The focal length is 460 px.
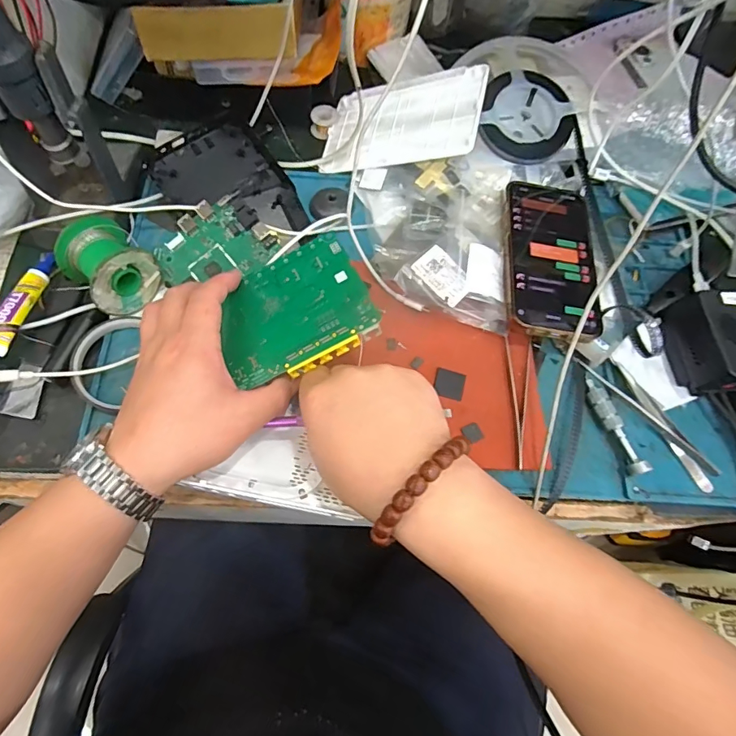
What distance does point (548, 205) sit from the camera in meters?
0.469

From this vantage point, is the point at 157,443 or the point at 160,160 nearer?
the point at 157,443

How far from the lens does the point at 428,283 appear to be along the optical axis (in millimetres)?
401

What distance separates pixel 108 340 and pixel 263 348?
0.163 meters

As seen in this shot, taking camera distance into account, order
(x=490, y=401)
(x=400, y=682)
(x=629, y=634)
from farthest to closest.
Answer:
(x=400, y=682) → (x=490, y=401) → (x=629, y=634)

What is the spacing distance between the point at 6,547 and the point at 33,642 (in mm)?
64

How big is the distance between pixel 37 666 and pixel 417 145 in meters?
0.519

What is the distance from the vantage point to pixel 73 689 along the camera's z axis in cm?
40.1

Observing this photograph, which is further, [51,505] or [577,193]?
[577,193]

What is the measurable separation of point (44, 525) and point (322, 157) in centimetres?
43.0

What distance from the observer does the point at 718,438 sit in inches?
16.75

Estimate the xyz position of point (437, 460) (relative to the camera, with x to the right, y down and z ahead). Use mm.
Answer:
(38, 52, 264)

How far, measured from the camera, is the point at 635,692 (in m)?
0.242

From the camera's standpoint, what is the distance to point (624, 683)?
243 mm

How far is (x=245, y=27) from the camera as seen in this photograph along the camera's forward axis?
428 mm

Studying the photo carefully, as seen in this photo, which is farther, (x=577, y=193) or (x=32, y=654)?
(x=577, y=193)

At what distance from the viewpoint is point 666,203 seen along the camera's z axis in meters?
0.491

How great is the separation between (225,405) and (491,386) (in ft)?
0.752

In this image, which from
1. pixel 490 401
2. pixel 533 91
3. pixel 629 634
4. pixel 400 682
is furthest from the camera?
pixel 533 91

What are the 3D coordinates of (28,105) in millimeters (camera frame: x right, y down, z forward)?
(-264, -204, 340)

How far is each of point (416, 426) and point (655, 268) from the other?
35.5 centimetres

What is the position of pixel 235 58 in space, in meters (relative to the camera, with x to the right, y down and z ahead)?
(-0.133, -0.304, 0.456)

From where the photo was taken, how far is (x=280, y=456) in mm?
365
